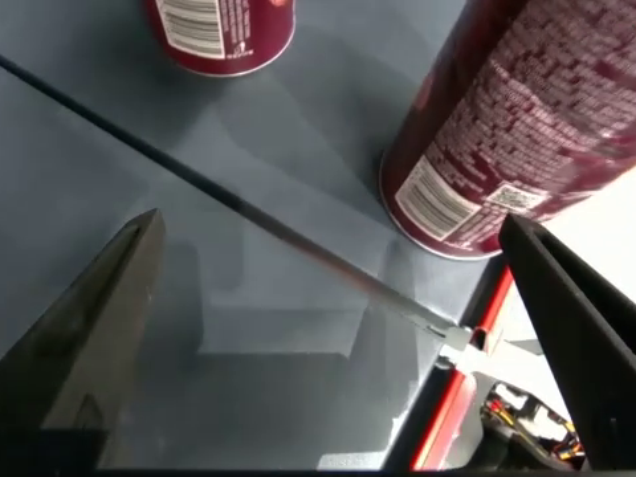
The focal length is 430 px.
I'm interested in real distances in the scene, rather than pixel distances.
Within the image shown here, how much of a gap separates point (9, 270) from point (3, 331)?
2.3 cm

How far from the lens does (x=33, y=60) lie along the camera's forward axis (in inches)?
7.46

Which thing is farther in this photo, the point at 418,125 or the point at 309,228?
the point at 309,228

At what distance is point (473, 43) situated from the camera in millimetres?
104

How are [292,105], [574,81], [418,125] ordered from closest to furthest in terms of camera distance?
[574,81]
[418,125]
[292,105]

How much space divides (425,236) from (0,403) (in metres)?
0.142

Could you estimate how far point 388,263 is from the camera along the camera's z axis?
0.581ft

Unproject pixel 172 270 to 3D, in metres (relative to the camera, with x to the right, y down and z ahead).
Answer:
(-0.056, 0.013, 0.167)

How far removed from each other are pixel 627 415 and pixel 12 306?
18.5cm

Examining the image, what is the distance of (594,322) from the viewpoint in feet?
0.296

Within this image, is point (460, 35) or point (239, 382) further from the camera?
point (239, 382)

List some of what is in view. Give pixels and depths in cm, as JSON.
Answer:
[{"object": "back can", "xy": [217, 33], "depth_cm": 17.3}]

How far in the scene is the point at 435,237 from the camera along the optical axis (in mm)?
169

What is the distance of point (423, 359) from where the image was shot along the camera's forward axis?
0.166 meters

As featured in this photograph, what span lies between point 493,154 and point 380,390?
0.092 meters

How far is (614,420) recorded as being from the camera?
8.4 cm

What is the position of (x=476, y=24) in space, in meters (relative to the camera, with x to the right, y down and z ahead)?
(0.036, -0.049, 0.102)

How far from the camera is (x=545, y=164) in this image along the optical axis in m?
0.110
